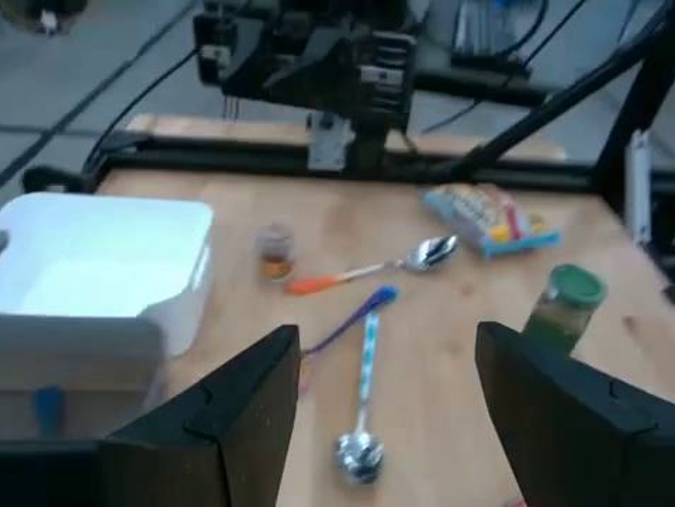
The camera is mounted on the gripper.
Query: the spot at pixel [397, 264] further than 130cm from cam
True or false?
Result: false
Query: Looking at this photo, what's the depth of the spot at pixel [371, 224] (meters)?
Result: 0.584m
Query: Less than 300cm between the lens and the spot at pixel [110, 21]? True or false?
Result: false
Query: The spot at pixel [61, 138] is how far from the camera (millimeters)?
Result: 2390mm
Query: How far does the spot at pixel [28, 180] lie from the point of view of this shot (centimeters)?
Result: 55.8cm
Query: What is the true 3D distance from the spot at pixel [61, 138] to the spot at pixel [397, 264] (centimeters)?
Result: 248.1cm
